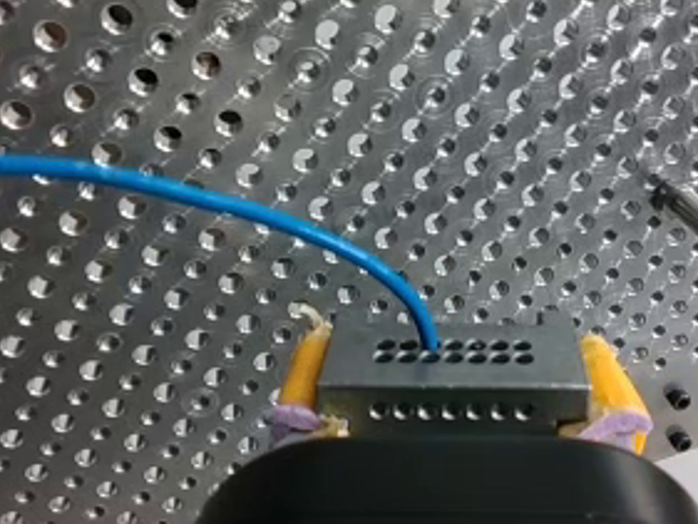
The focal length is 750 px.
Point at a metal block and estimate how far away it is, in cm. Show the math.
Location: (498, 383)
Edges: (321, 379), (584, 379)
Span in pixels = 584 - 321 = 263 px
Physical span ≈ 3.9 cm
Distance = focal length · physical span / span in pixels = 750 · 3.9 / 263 = 11.1 cm
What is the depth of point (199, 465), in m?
0.322
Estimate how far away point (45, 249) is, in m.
0.257
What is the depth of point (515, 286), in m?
0.314
